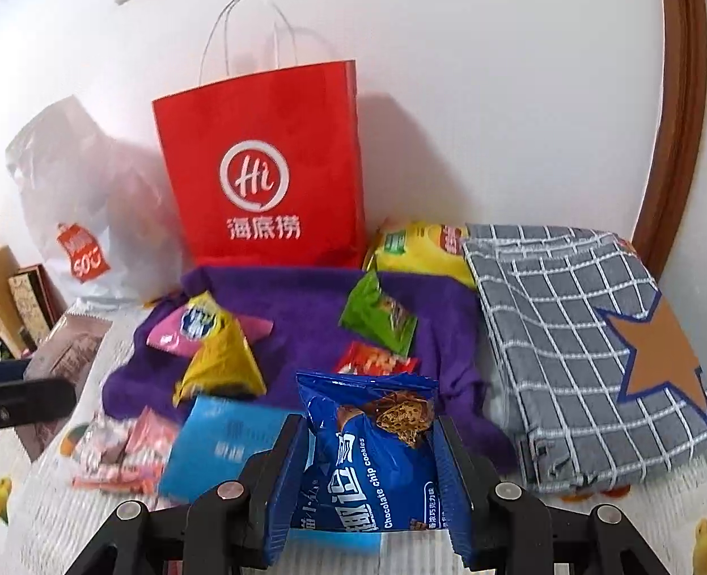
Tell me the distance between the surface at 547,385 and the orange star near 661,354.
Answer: ~18 cm
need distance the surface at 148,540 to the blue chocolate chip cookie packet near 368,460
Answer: ~7 cm
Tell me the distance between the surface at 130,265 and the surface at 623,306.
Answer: ~62 cm
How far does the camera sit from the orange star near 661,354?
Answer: ~26 cm
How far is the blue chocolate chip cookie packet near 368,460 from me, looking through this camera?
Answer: ~9 cm
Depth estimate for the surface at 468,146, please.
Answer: ~43 cm
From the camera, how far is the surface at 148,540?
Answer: ~5 cm
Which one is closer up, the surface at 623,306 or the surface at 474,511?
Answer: the surface at 474,511
